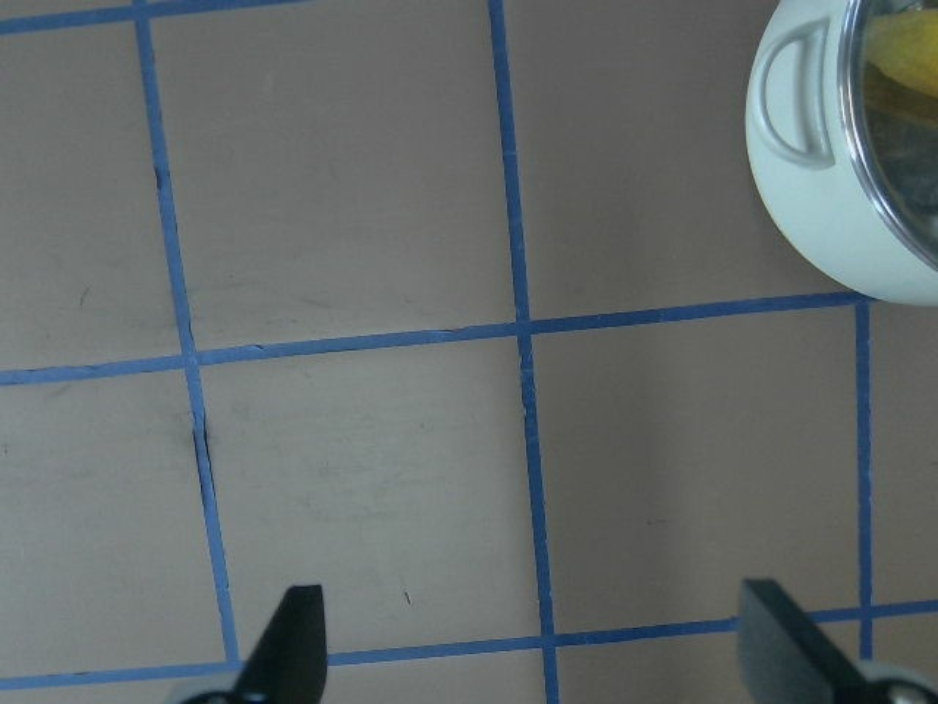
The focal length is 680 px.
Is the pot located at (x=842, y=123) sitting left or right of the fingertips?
right
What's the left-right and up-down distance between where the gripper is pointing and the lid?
right: 22.4 centimetres and up: 21.3 centimetres
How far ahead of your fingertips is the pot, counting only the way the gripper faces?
19.5 centimetres
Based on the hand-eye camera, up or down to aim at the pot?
up
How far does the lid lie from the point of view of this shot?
38.2 centimetres
